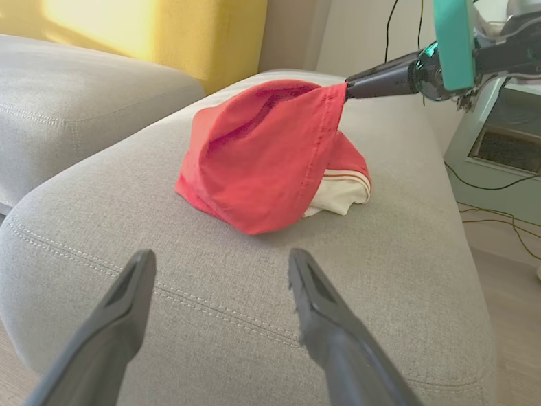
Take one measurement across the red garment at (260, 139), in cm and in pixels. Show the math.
Real span: about 12.6 cm
Opposite edges: (248, 89), (283, 227)
Span in the image = sqrt((283 - 248)^2 + (227 - 89)^2) = 142 px
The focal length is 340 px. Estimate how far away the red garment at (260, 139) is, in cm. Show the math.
Distance = focal length * real span / span in the image = 340 * 12.6 / 142 = 30.2 cm
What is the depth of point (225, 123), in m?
0.29
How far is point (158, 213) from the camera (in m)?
0.35
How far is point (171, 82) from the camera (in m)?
0.88
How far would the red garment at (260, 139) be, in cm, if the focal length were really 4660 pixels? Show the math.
Distance = focal length * real span / span in the image = 4660 * 12.6 / 142 = 413.5 cm
